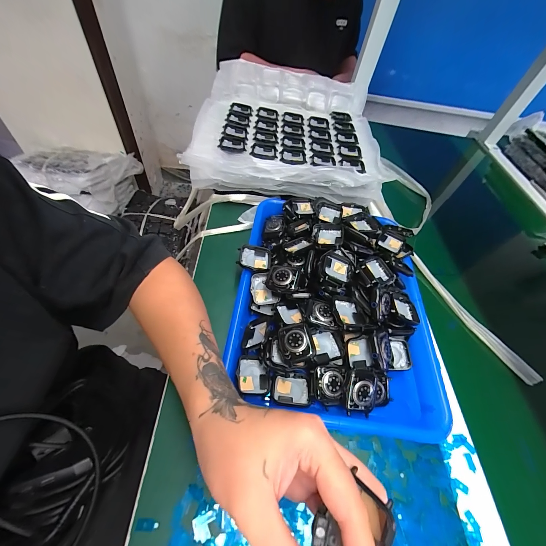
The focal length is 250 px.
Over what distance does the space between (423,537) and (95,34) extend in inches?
57.56

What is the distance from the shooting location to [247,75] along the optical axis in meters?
0.595

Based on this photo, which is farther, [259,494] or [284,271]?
[284,271]

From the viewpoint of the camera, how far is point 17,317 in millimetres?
231

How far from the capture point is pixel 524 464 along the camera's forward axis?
342 mm

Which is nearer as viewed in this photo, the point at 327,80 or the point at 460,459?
the point at 460,459

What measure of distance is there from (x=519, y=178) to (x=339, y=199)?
53.0cm

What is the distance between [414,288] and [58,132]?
1334 millimetres

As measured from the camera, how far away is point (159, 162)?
1513 mm

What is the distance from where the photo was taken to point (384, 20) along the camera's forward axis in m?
0.511

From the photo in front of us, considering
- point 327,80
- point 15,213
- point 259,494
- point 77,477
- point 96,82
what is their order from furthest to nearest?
point 96,82 → point 327,80 → point 77,477 → point 15,213 → point 259,494

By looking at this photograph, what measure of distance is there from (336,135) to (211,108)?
0.858 ft

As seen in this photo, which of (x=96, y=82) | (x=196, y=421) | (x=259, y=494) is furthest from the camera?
(x=96, y=82)

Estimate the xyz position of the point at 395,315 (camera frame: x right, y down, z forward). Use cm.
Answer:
(15.5, 5.4, 32.3)

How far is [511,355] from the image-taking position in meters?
0.341

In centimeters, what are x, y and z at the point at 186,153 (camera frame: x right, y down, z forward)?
(-14.1, -19.5, 41.5)

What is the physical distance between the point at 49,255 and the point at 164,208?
0.985 metres

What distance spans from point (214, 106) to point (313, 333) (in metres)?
0.498

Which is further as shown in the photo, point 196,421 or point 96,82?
point 96,82

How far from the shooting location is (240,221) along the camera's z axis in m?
0.429

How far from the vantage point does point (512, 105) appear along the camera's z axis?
661mm

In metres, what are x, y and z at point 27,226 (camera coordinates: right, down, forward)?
(-0.213, -0.040, 0.221)

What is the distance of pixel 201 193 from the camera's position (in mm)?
548
